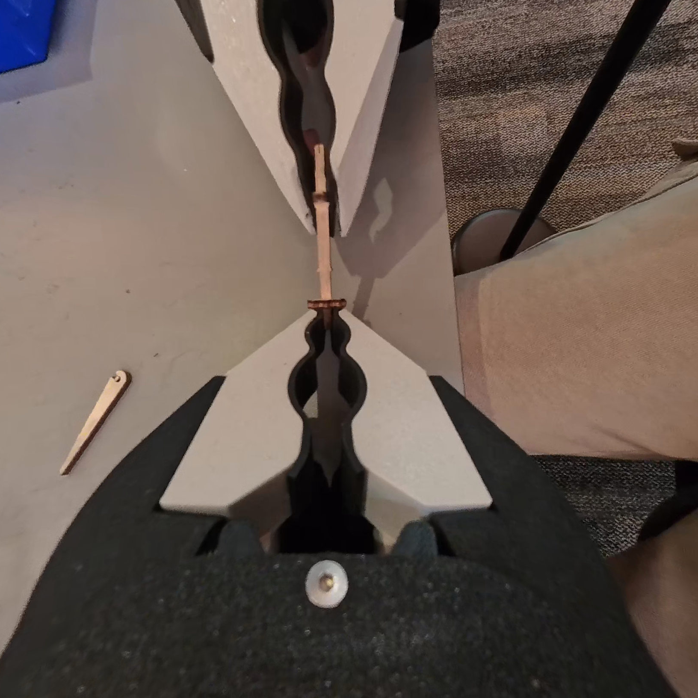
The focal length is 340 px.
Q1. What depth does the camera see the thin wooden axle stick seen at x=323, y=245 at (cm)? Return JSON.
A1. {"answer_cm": 12.8}

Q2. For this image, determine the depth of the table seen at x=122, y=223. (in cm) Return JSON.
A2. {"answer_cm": 18.3}

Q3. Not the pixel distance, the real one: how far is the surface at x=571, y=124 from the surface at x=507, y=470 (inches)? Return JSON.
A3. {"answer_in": 22.4}

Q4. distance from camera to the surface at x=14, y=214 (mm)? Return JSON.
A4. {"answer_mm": 196}

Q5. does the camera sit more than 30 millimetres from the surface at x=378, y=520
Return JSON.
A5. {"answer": true}

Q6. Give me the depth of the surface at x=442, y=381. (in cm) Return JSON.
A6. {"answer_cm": 9.6}

